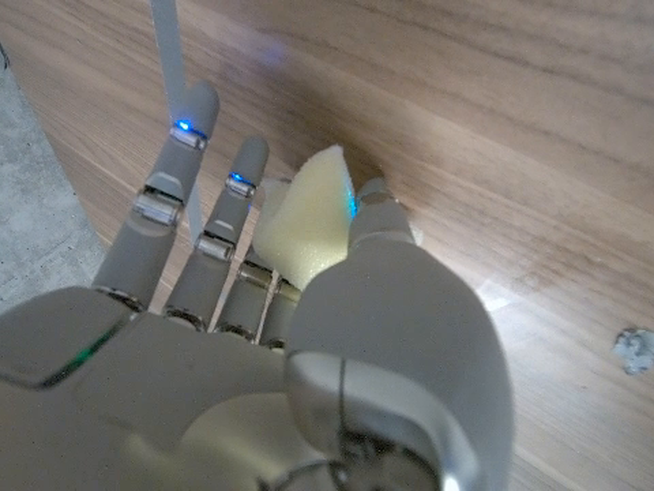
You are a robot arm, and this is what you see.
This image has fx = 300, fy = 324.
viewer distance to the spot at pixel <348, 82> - 5 inches
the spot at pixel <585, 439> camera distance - 7 inches
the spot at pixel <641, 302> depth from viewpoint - 5 inches
